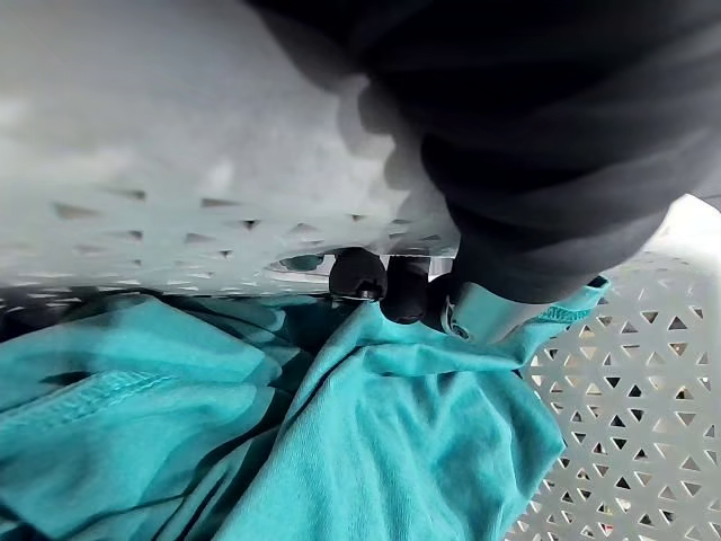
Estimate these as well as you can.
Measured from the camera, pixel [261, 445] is 5.2in away.
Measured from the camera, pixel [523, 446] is 7.1in away.
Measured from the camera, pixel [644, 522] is 7.0in away.
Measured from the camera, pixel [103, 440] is 4.4in away.
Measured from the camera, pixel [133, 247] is 3.3in away.
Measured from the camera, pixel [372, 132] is 2.4in away.
